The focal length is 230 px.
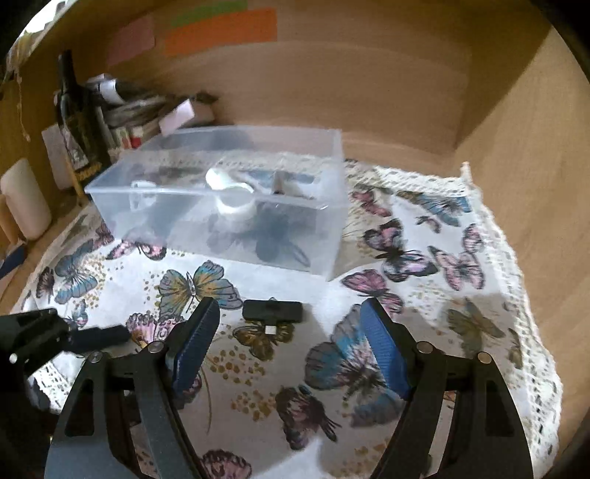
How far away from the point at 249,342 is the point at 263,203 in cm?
9.5

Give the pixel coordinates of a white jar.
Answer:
(23, 199)

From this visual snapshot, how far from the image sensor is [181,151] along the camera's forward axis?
0.982 ft

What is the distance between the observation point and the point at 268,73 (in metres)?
0.29

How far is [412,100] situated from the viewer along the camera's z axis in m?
0.27

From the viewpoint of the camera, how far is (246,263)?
0.640 feet

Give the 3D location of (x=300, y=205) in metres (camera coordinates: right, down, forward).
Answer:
(0.007, -0.024, 0.140)

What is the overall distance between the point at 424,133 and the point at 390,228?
0.715 feet

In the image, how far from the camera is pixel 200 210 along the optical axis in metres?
0.16

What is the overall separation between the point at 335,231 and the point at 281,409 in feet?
0.40

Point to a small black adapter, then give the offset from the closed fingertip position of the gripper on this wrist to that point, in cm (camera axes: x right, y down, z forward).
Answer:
(273, 310), offset (-1.3, 1.2, 3.3)

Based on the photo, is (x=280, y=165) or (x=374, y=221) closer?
(x=374, y=221)

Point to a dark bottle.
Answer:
(76,121)

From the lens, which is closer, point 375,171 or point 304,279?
point 304,279

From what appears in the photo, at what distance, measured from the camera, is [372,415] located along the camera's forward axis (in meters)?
0.10

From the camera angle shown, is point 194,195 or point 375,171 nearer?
point 194,195

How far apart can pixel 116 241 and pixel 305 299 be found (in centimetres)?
22.3

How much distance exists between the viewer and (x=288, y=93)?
1.015 ft

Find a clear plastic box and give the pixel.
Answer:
[228,213]

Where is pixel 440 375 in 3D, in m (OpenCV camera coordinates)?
(0.050, 0.043, 0.054)

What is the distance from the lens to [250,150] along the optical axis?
0.30 metres
